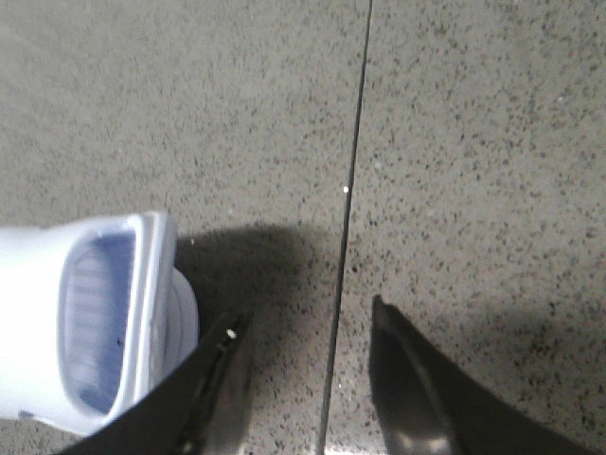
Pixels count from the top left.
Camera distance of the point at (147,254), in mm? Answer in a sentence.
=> From the lens, the point at (147,254) is about 176 millimeters away.
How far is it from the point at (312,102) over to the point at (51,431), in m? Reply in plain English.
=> Straight-line distance, the point at (312,102) to the point at (51,431): 0.261 meters.
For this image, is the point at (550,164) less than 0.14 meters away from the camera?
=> No.
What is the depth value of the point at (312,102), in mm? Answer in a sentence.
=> The z-distance from the camera to the point at (312,102) is 282 millimeters.
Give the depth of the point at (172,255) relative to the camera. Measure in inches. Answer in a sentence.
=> From the viewpoint of this photo, the point at (172,255) is 7.2 inches away.
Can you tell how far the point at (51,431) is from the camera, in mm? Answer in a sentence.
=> From the lens, the point at (51,431) is about 294 millimeters away.
